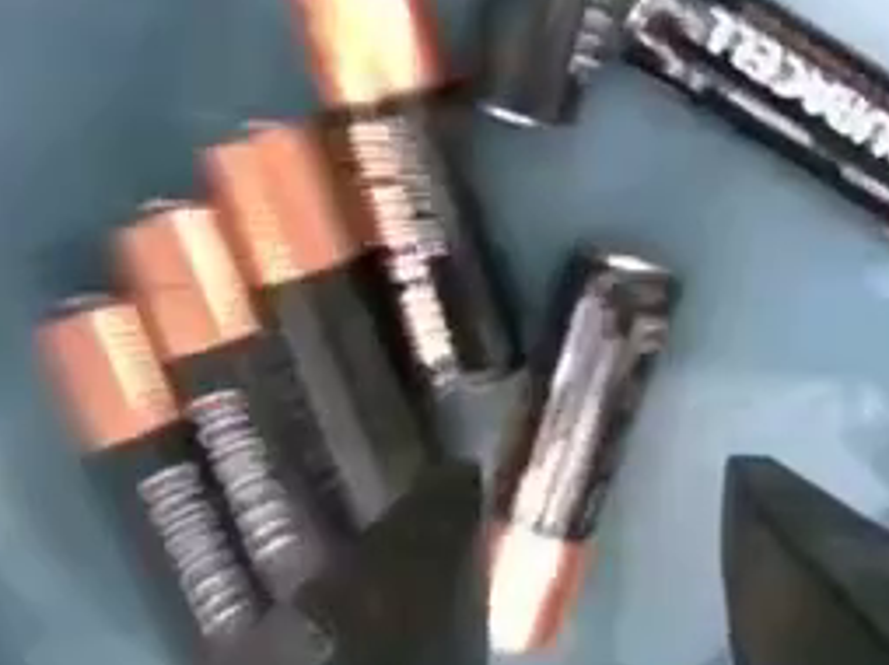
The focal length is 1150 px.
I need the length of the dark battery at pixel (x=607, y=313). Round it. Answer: Looks like 5 centimetres.
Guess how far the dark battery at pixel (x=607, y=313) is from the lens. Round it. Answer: Roughly 13 centimetres from the viewpoint.
